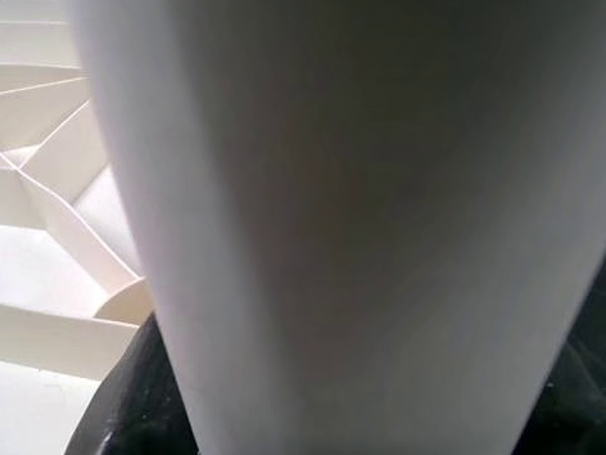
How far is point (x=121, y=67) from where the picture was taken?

Approx. 46 millimeters

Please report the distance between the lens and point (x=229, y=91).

Approx. 43 millimeters

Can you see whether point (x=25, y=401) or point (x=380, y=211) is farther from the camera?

Point (x=25, y=401)

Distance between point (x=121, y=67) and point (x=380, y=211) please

Approx. 27 millimeters

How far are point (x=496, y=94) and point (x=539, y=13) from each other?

Approx. 7 millimeters

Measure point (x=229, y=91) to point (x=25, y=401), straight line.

Approx. 153 millimeters

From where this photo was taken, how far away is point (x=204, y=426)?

Approx. 57 millimeters

